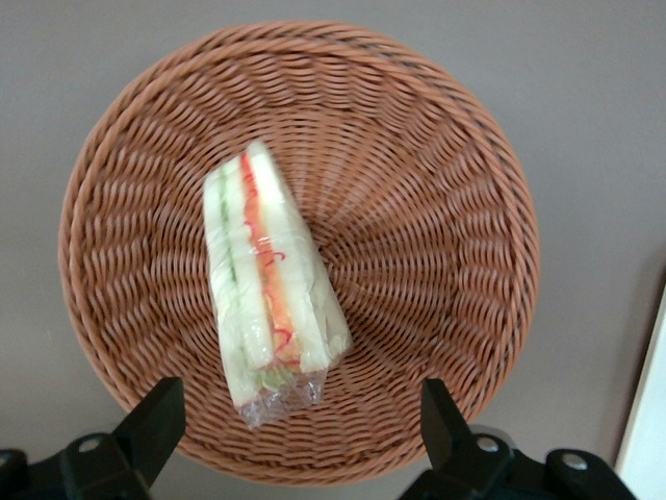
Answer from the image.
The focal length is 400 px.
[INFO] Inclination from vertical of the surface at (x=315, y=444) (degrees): 35
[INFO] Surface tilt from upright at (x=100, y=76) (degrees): 90
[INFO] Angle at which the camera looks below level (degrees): 78
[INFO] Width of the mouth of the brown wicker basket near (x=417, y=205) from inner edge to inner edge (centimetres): 27.3
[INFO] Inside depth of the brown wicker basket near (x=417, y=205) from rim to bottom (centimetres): 4.7
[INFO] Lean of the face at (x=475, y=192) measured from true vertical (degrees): 24
